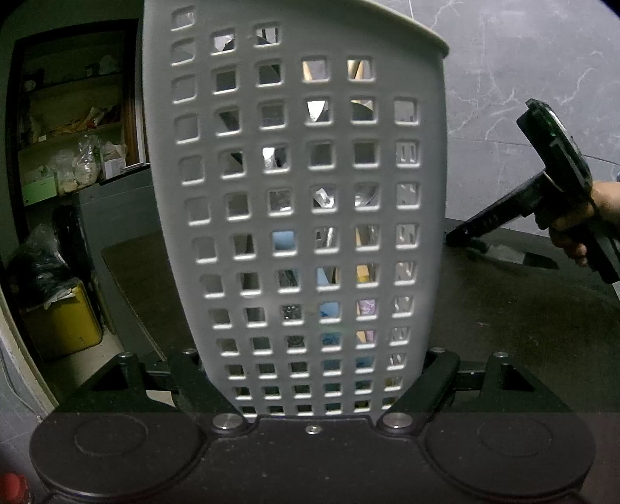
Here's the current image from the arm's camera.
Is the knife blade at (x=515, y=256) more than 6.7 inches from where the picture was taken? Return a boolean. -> true
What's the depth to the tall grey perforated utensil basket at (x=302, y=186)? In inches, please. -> approx. 2.6 inches
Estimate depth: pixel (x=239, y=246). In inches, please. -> approx. 2.9 inches
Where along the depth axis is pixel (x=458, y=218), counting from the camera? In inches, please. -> approx. 17.0 inches
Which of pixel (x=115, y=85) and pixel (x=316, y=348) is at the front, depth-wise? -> pixel (x=316, y=348)
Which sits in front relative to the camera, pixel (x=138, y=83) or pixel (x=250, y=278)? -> pixel (x=250, y=278)
